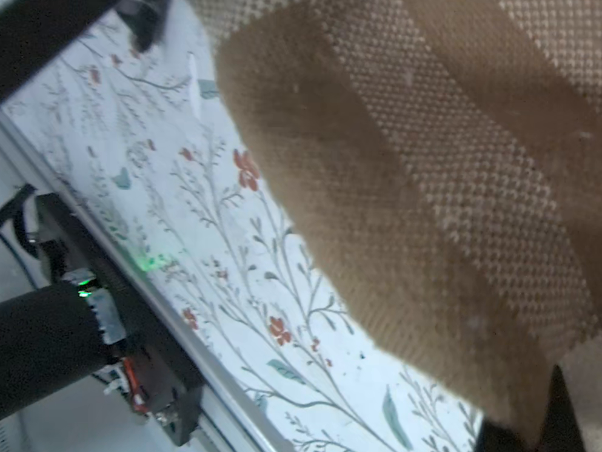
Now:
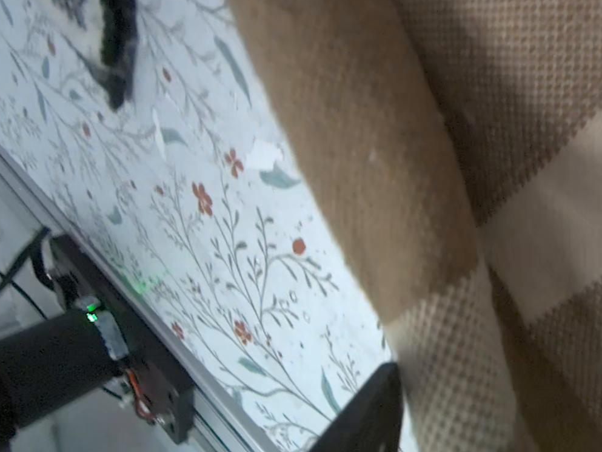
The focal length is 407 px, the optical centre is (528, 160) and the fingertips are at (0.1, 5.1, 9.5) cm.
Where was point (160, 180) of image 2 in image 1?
[190, 142]
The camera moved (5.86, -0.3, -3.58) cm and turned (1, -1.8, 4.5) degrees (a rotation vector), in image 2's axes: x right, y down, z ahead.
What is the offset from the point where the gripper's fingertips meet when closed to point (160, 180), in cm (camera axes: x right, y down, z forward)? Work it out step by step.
In image 1: (190, 142)
Lens distortion: small
Corrected for the turn = (190, 142) rotated by (-1, 1.8, -4.5) degrees = (211, 175)
Parallax in x = 211 − 160 = 51 px
Pixels from centre = 211 − 528 = -317 px
Depth = (focal length × move right − pixels from centre × move ahead) ÷ parallax = (407 × 5.86 − (-317) × (-3.58)) ÷ 51 = (2385.02 − 1134.86) ÷ 51 = 1250.16 ÷ 51 = 24.5 cm
Right of the camera = (x − centre x) × depth ÷ focal length = (160 − 528) × 24.5 ÷ 407 = -22.2 cm
Down from the camera = (y − centre y) × depth ÷ focal length = (180 − 160) × 24.5 ÷ 407 = 1.2 cm
From the fingertips = (right, down, depth) − fingertips = (-22.2, 1.2, 24.5) − (0.1, 5.1, 9.5) = (-22.3, -3.9, 15.0) cm
If I closed now, would that point be between the fingertips? no
